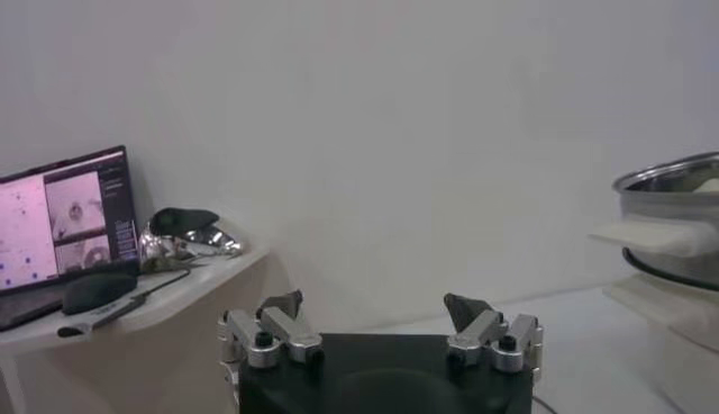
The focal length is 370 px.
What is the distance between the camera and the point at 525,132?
64.5 centimetres

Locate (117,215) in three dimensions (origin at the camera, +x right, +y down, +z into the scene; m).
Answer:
(-0.474, 0.013, 0.712)

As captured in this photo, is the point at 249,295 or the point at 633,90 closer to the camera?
the point at 633,90

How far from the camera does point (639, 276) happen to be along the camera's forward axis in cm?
33.3

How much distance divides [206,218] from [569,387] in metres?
0.608

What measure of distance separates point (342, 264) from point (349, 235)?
0.197 feet

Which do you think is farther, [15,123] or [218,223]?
[15,123]

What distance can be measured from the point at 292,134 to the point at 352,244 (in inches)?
9.34

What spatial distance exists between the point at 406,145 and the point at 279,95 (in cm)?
25.7

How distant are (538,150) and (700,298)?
411 millimetres

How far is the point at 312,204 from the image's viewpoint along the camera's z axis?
71.0cm

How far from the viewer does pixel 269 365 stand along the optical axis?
5.93 inches

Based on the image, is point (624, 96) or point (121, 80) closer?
point (624, 96)

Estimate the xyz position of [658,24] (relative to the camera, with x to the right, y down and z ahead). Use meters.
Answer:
(0.484, -0.299, 0.596)

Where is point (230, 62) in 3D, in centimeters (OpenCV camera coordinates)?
(-24.8, -27.7, 69.9)

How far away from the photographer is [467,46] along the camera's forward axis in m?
0.642

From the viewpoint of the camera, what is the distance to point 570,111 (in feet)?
2.070

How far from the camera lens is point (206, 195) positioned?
73.5 cm

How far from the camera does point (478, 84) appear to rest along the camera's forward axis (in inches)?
25.46

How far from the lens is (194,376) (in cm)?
79.4

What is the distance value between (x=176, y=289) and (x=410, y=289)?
0.407 m
